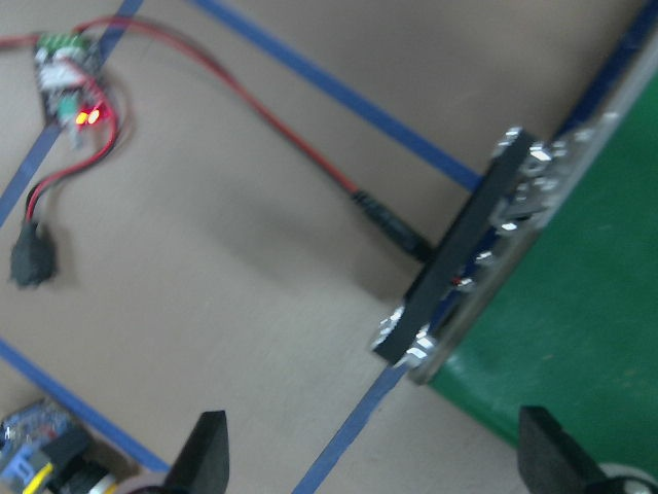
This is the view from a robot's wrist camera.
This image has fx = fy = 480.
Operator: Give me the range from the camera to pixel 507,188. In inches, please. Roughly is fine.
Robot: Pixel 507,188 is at a depth of 8 inches.
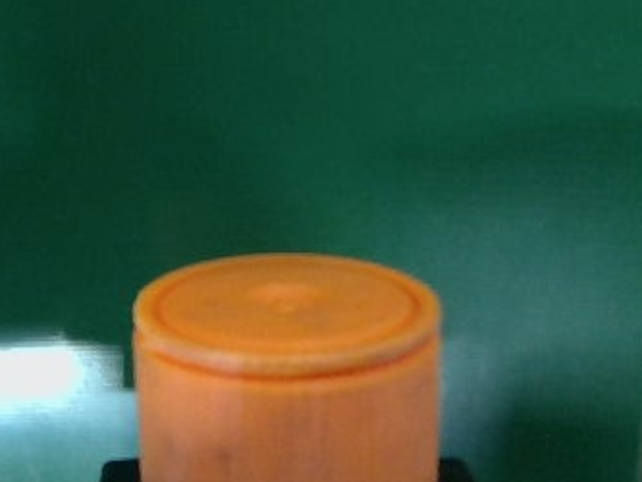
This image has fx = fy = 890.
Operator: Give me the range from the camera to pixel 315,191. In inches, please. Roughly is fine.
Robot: Pixel 315,191 is at a depth of 7 inches.
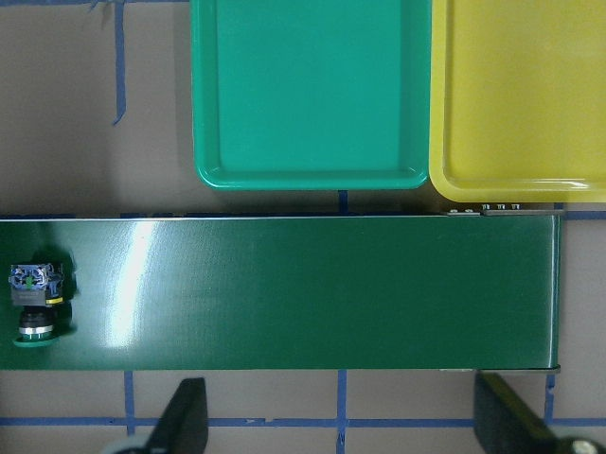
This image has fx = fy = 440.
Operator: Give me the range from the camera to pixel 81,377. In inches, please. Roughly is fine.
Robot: Pixel 81,377 is at a depth of 20 inches.
